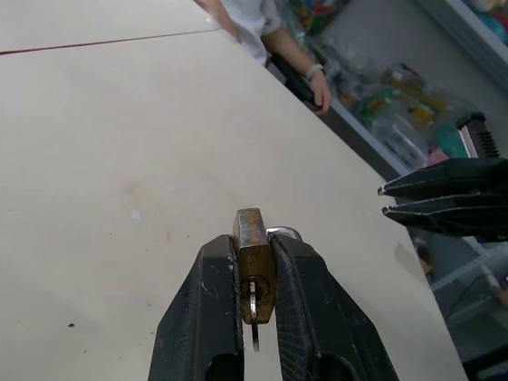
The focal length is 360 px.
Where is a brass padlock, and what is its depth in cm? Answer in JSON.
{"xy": [255, 271], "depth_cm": 9.2}
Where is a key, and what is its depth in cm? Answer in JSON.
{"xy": [254, 327], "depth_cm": 9.3}
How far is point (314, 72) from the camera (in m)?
1.015
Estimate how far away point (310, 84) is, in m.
1.011
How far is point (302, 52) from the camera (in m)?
1.024
